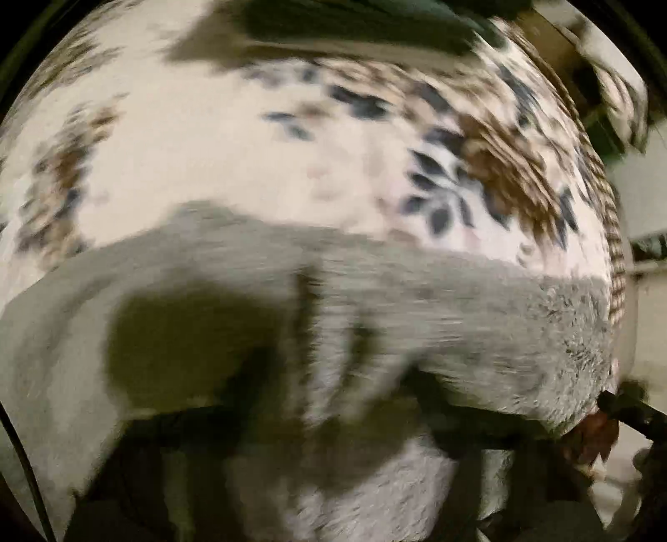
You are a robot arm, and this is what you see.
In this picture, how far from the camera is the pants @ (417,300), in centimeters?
14.0cm
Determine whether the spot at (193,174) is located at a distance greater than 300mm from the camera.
no
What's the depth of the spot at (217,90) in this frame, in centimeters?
14.5cm
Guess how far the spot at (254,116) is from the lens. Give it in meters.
0.148m
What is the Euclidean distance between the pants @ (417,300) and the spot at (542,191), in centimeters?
20.2cm
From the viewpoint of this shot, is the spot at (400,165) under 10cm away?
no
